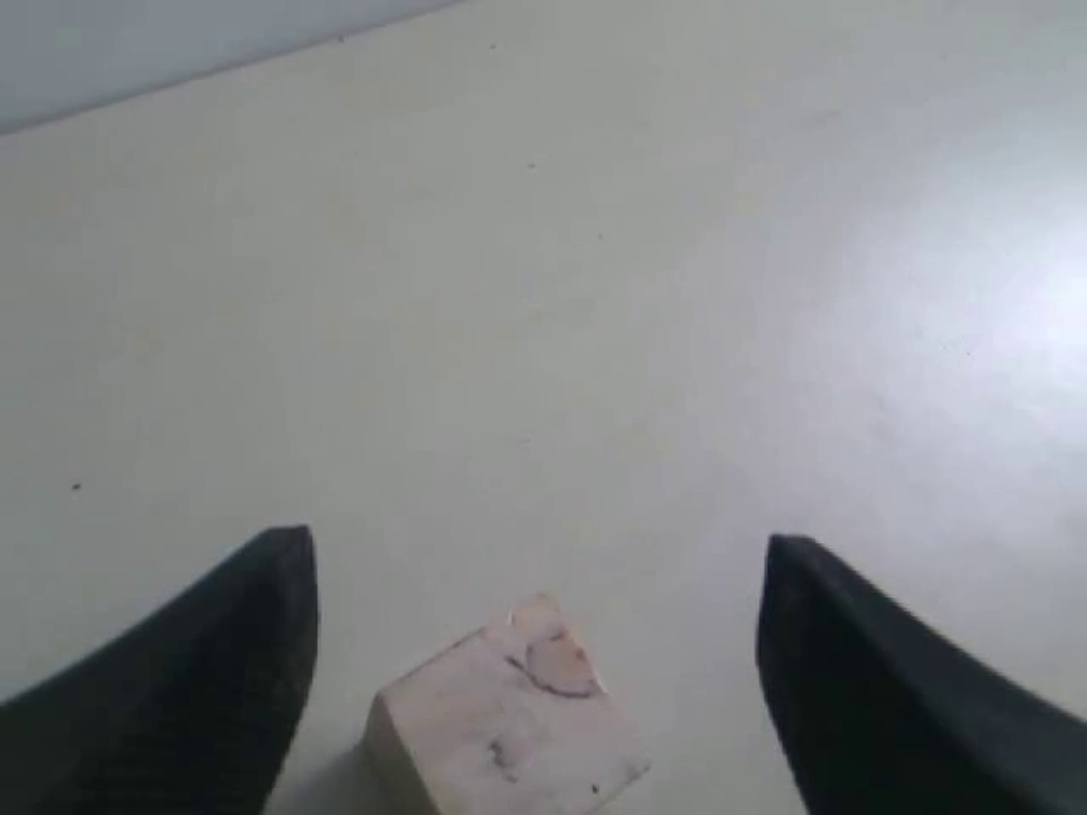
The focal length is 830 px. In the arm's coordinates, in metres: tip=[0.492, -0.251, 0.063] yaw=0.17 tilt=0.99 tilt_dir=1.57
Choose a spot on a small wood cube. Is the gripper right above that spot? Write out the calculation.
Small wood cube: pixel (508, 730)
Where the gripper would land: (492, 673)
Offset right in the picture ≈ 0.002 m
Offset up in the picture ≈ -0.010 m
Picture right, in the arm's axes = (cos(yaw), sin(yaw)) = (cos(0.17), sin(0.17)) = (0.986, 0.169)
Picture up, in the arm's axes = (-sin(yaw), cos(yaw)) = (-0.169, 0.986)
Move = offset right × picture right + offset up × picture up = 0.002 × (0.986, 0.169) + (-0.010) × (-0.169, 0.986) = (0.004, -0.010) m
New position = tip + move = (0.492, -0.251) + (0.004, -0.010) = (0.496, -0.261) m
Distance to move = √(0.004² + (-0.010)²) = 0.011 m
Lined up (within 0.02 m)? 0.011 < 0.02, so yes
